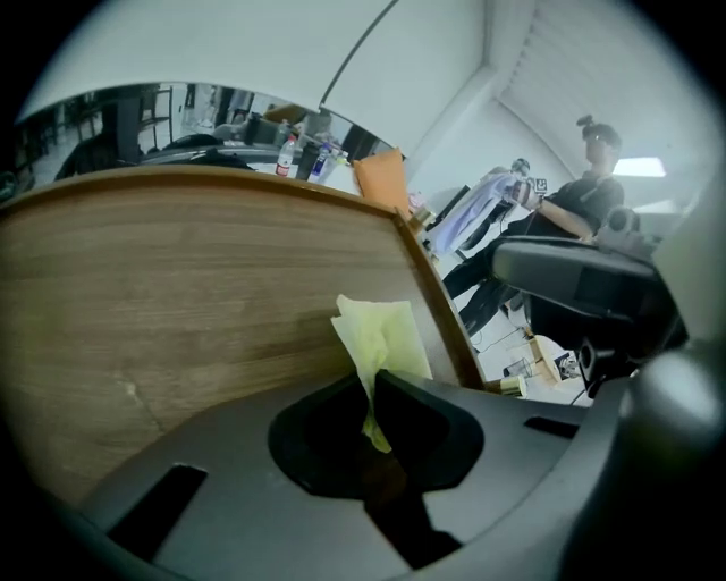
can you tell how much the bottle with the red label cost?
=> no, the photo doesn't show anything that tells me its price.
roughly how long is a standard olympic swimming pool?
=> 50 meters
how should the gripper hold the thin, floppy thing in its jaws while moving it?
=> keep a gentle but steady pinch on it and move slowly so it doesn't slip or snag.
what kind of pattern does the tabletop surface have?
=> it has a brown wood grain pattern with faint streaks running along it.
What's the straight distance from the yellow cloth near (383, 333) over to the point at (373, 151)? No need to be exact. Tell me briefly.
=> ~1.84 metres
